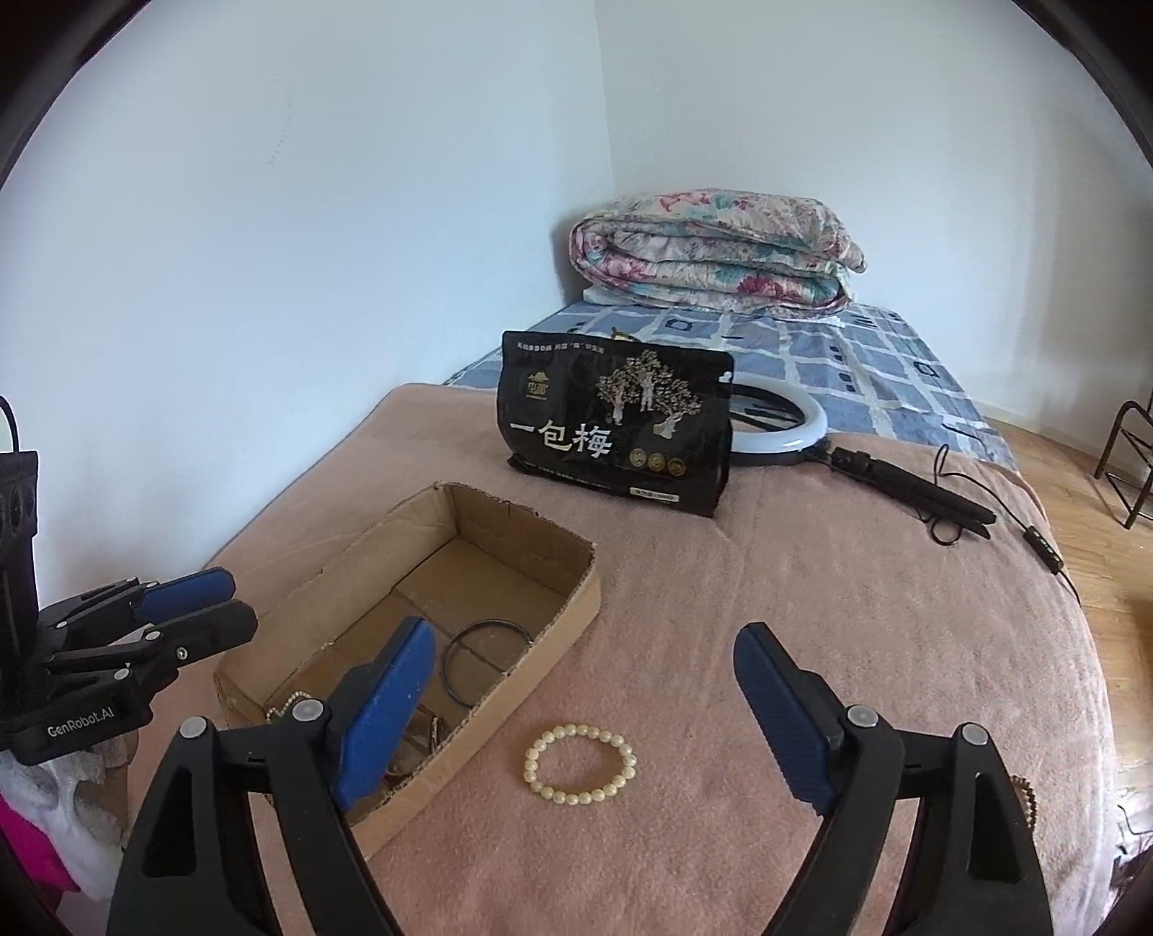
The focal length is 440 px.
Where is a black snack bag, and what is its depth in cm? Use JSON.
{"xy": [617, 441], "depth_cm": 41.1}
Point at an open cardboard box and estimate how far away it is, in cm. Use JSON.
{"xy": [570, 598], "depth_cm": 25.8}
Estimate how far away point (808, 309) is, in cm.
92.4
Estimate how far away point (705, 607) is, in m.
0.320
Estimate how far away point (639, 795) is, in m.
0.213
